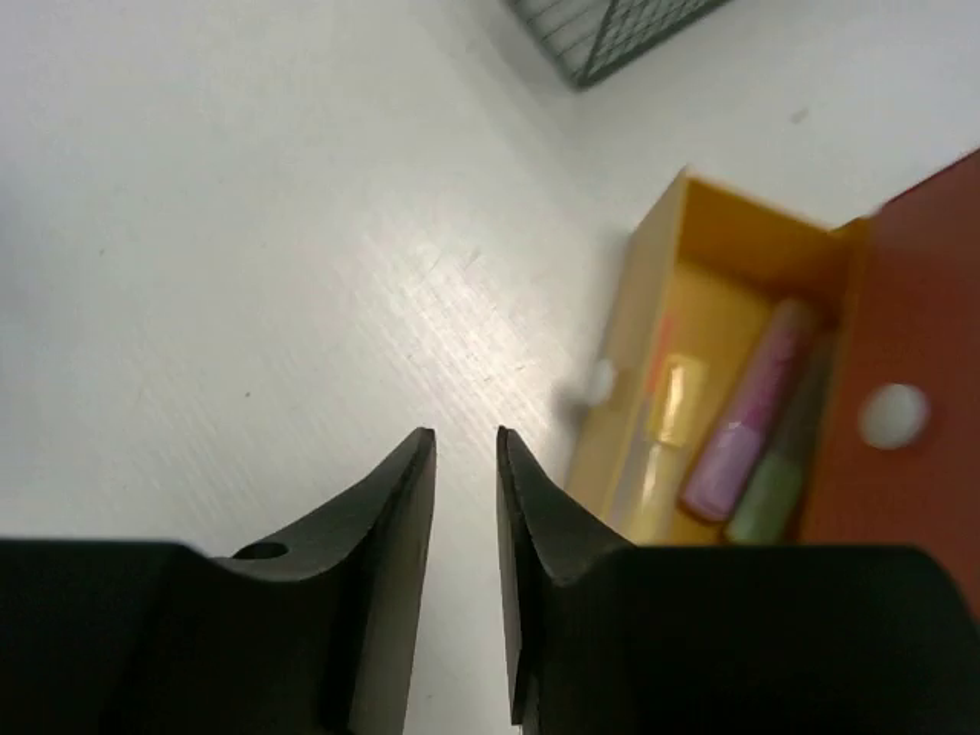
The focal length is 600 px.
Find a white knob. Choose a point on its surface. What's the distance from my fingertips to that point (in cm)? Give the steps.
Where the fingertips would meet: pixel (464, 443), depth ~ 14.9 cm
White knob: pixel (896, 409), depth ~ 18.6 cm
Forward = object depth - fingertip depth = 18.6 - 14.9 = 3.7 cm
Right of the fingertips ~ 13.4 cm
Down from the fingertips ~ -0.6 cm
Distance = sqrt(forward**2 + right**2 + down**2) = sqrt(3.7**2 + 13.4**2 + (-0.6)**2) = 13.9 cm
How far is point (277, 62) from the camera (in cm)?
29.8
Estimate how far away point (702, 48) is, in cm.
33.1
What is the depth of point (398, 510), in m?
0.104
